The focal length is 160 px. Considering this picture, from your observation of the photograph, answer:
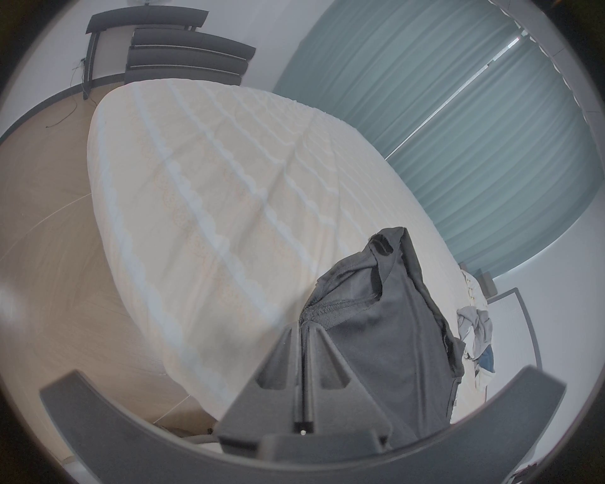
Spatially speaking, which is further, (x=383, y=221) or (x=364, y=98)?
(x=364, y=98)

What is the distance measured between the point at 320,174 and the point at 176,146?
24.9 cm

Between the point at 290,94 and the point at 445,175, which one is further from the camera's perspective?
the point at 290,94

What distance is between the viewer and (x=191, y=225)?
134 millimetres

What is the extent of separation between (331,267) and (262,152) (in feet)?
0.685

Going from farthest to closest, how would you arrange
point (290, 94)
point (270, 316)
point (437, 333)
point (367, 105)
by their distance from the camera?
point (290, 94) > point (367, 105) > point (437, 333) > point (270, 316)

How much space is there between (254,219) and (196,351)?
0.448ft

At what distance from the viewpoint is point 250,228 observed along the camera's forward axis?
0.169 metres

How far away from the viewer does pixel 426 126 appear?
1.005m

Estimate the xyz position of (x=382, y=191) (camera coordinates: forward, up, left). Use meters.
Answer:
(0.523, 0.177, -0.280)

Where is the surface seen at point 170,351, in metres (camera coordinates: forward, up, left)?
(0.086, -0.082, 0.097)

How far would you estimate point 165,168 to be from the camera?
0.456 feet

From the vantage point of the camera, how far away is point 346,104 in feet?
4.232

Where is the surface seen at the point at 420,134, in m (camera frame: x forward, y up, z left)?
(1.069, 0.933, -1.030)

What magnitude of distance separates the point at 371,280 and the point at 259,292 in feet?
0.524

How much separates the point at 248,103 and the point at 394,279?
19.66 inches

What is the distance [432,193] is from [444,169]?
0.799 ft

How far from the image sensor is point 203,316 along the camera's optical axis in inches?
4.29

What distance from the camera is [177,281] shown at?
109mm

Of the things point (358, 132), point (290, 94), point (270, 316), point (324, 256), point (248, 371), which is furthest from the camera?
point (290, 94)

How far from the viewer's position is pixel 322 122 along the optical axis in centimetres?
59.1

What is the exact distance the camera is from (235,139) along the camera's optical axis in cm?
22.3

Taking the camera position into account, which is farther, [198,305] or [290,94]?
[290,94]
